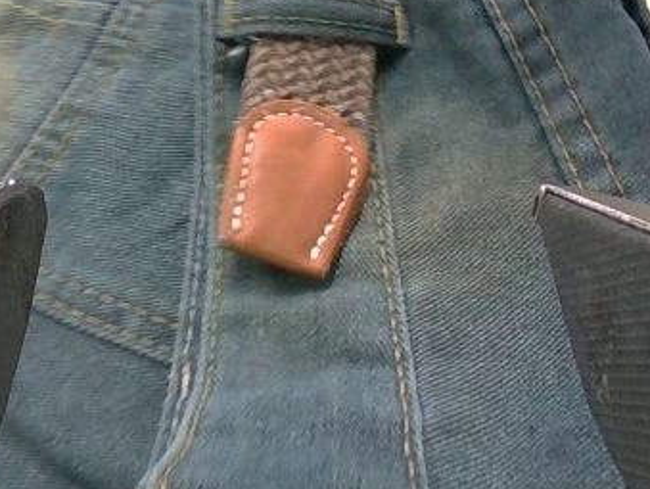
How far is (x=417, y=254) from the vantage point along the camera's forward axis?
0.15 metres

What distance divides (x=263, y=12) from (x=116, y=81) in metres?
0.04

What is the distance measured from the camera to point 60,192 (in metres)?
0.16

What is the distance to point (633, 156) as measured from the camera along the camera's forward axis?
0.519ft

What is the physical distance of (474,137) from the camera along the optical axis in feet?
0.52

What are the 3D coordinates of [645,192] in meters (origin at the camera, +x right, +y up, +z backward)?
(0.063, 0.011, -0.155)

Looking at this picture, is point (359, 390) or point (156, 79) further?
point (156, 79)

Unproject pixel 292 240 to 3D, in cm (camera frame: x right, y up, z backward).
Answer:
(-0.6, 0.1, -14.8)

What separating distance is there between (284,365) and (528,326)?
4.5cm

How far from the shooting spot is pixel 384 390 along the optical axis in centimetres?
13.6

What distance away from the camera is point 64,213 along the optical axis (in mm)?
161

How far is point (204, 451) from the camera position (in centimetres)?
12.3

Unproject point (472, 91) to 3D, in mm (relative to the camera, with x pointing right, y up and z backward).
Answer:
(32, 33, -165)

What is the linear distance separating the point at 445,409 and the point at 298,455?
2.8cm

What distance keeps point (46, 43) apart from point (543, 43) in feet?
0.40

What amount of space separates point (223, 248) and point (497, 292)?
5.4 cm

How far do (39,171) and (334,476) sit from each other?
86 millimetres

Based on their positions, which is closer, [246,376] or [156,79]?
[246,376]

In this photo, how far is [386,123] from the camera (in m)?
0.16

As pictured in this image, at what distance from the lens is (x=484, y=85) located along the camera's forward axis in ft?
0.55

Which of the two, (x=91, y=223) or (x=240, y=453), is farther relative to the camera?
(x=91, y=223)
